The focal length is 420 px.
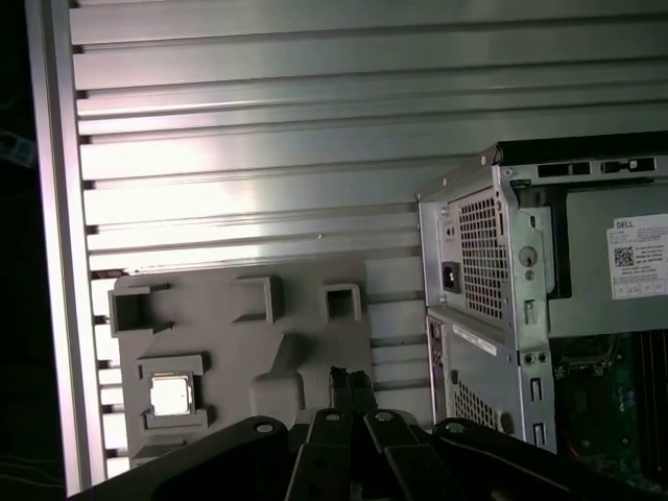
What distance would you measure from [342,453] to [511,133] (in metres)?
0.357

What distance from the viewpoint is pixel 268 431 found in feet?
0.337

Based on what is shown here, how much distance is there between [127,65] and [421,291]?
32.9 centimetres

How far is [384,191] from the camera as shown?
36.9 centimetres

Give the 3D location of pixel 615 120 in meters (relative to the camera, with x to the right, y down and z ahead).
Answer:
(0.257, -0.125, 0.371)

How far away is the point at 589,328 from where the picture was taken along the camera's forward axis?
21.6cm

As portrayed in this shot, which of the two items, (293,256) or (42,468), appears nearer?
(293,256)

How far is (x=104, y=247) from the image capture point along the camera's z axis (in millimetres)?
364

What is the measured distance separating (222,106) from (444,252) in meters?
0.230

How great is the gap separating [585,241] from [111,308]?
324 mm

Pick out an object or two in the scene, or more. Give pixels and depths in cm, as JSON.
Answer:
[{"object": "grey fixture tray", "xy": [223, 351], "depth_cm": 36.0}, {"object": "cpu", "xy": [169, 395], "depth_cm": 34.6}]

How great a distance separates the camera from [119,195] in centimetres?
36.3

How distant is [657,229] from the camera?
216mm

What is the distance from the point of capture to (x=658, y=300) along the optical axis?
0.711 feet

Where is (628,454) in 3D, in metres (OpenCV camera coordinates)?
(0.264, 0.174, 0.363)

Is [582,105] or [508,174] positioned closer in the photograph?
[508,174]

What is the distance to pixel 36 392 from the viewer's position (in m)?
1.185

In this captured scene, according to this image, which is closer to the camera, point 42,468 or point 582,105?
point 582,105
